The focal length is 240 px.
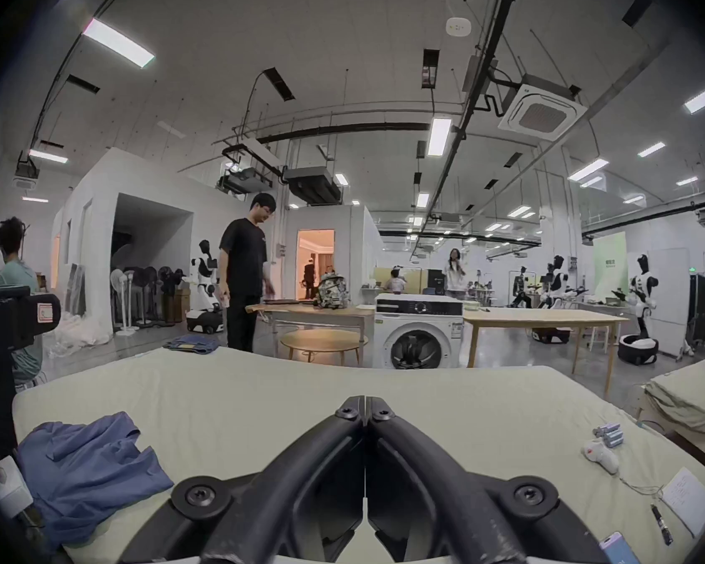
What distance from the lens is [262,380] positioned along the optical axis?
2.709ft

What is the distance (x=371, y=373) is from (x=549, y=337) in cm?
393.8

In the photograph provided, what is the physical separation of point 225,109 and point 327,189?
12.094 ft

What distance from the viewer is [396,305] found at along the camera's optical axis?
4.953ft

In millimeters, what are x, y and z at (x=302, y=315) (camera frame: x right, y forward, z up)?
(-369, 1714, -245)

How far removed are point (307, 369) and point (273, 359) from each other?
0.207 metres

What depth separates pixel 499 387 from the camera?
0.747m

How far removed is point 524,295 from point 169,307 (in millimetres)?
8682

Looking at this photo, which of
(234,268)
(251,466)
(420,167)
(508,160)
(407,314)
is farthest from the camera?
(420,167)

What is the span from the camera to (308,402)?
2.297 ft

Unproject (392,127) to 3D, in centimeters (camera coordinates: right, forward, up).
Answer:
(68.3, 364.4, 276.5)

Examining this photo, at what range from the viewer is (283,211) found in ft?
22.010

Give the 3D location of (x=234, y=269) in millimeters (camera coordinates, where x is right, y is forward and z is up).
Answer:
(-983, 1831, 111)

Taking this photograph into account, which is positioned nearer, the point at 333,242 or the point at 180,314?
the point at 180,314

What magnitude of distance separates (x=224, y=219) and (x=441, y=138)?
522.4cm

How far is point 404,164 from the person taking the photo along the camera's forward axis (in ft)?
25.706

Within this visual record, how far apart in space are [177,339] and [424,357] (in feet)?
5.092

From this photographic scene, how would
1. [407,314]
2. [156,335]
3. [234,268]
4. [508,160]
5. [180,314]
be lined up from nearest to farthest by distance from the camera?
[407,314]
[234,268]
[156,335]
[180,314]
[508,160]

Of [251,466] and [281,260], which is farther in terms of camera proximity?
[281,260]

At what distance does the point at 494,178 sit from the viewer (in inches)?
300.48

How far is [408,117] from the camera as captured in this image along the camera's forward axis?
4947 mm

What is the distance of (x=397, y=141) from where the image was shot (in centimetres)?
646.5

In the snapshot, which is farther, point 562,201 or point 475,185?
point 475,185
